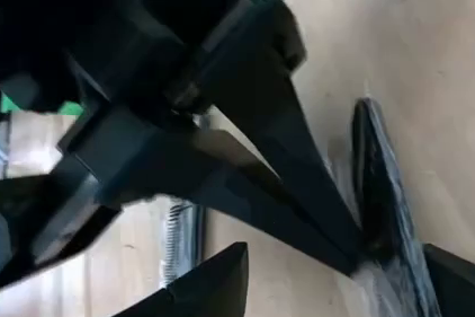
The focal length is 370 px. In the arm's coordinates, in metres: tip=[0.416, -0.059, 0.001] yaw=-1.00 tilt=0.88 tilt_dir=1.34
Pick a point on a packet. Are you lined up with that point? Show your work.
Packet: at (383, 214)
Spot straight below the gripper: (355, 261)
Gap right in the picture ≈ 0.009 m
Gap up in the picture ≈ 0.014 m
Picture right, in the arm's axes = (cos(yaw), sin(yaw)) = (cos(-1.00), sin(-1.00)) = (0.540, -0.841)
Picture up, in the arm's axes = (-sin(yaw), cos(yaw)) = (0.841, 0.540)
Move = gap right × picture right + gap up × picture up = 0.009 × (0.540, -0.841) + 0.014 × (0.841, 0.540) = (0.017, 0.000) m
Goal = tip + move = (0.416, -0.059) + (0.017, 0.000) = (0.433, -0.059) m
Distance to move = √(0.017² + 0.000²) = 0.017 m
Lined up (within 0.02 m)? 0.017 < 0.02, so yes
